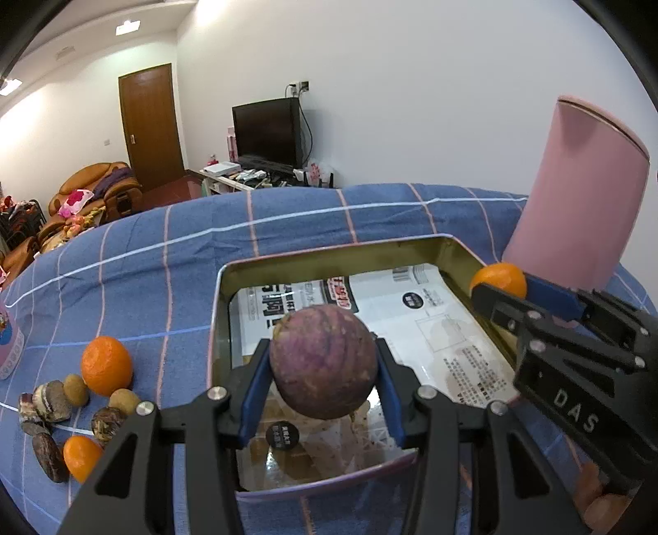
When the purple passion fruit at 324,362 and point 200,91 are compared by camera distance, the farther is point 200,91.
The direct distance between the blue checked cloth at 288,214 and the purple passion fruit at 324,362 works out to one hundred seventy-two millimetres.
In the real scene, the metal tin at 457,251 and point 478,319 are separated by sixty-three millimetres, point to point.
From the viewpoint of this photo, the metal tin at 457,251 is two hundred two millimetres away.
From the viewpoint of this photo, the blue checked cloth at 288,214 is two hundred twenty-seven millimetres away.
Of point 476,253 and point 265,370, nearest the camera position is point 265,370.
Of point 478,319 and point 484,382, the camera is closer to point 484,382.
